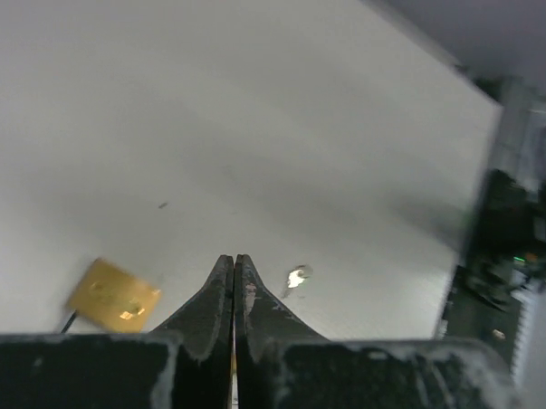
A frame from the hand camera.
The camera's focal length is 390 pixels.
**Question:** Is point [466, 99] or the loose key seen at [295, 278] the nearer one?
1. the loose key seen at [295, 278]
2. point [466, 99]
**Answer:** 1

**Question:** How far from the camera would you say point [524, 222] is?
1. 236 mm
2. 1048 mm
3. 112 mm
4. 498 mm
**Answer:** 4

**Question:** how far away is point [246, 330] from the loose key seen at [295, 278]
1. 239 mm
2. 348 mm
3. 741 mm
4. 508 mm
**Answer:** 2

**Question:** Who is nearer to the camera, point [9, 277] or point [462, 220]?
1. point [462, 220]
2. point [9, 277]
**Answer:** 2

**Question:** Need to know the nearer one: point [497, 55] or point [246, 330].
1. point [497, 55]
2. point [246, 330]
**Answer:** 2

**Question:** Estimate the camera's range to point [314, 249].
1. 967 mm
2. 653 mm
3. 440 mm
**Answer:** 3

